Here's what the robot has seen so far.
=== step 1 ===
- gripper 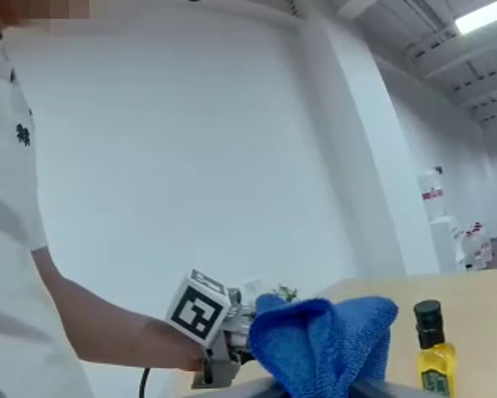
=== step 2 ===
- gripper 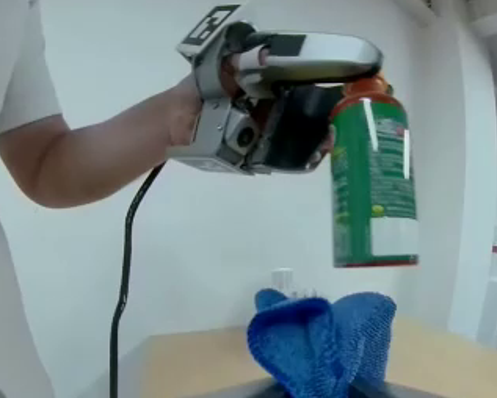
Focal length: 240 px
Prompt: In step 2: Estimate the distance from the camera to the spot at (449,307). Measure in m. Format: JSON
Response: {"result_m": 0.793}

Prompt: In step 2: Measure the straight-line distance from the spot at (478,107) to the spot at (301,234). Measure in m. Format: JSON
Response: {"result_m": 1.317}

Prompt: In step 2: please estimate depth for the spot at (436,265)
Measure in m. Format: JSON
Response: {"result_m": 0.911}

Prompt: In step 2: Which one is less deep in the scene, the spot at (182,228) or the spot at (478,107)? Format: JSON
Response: {"result": "spot at (182,228)"}

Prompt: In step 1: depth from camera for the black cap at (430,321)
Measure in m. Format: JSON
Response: {"result_m": 0.184}

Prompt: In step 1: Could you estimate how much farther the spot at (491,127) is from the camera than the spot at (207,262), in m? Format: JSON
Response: {"result_m": 2.604}

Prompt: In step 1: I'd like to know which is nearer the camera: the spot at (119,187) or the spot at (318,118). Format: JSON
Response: {"result": "spot at (119,187)"}

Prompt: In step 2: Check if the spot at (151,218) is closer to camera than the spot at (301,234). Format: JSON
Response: {"result": true}

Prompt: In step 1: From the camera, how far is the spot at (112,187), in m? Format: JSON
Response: {"result_m": 0.964}

